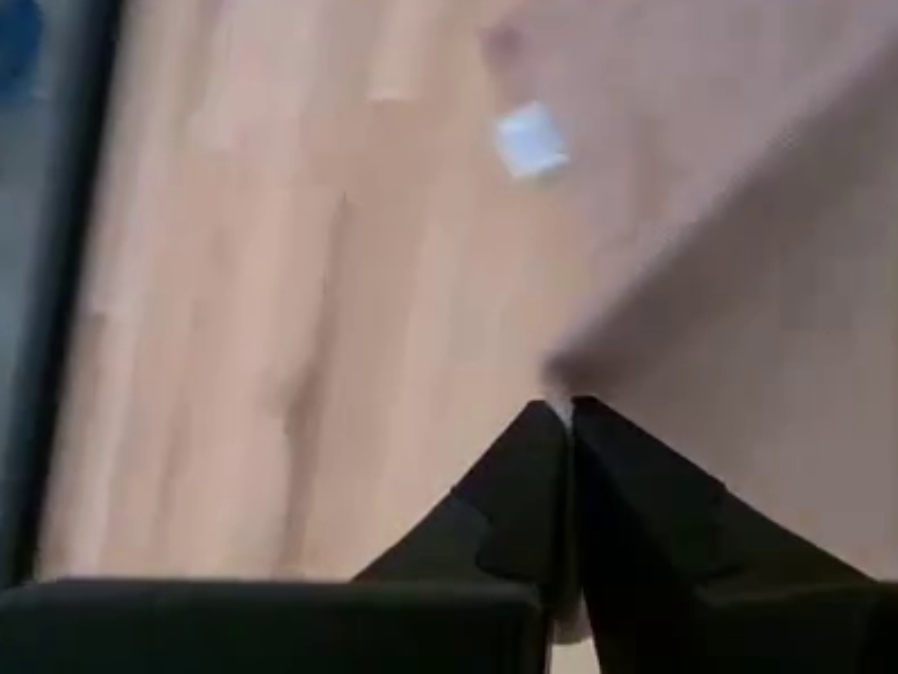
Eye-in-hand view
> Let's figure out how wide the small white tag near (x=528, y=136) is.
0.9 inches
> Estimate the distance between the camera and the small white tag near (x=528, y=136).
11.6 inches
